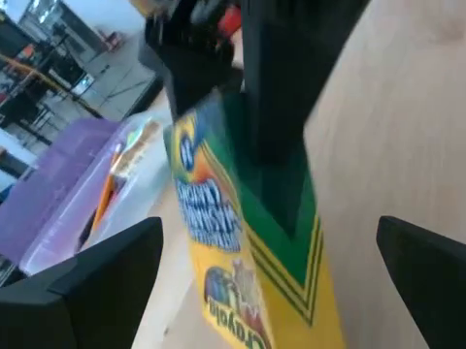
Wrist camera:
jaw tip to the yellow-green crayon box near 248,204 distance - 0.017 m.
